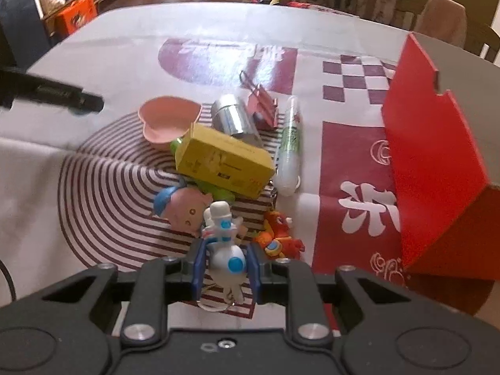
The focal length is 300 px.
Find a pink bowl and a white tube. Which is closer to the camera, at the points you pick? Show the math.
Pink bowl: pixel (168, 120), depth ≈ 31.2 cm
White tube: pixel (289, 150), depth ≈ 26.0 cm
Compare the depths: 26.0 < 31.2
Answer: white tube
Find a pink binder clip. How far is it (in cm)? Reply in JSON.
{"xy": [264, 104], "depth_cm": 30.3}
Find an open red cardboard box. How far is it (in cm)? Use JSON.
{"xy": [436, 161], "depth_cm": 16.9}
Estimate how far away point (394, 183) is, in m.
0.250
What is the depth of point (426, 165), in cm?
18.4
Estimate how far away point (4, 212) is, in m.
0.245
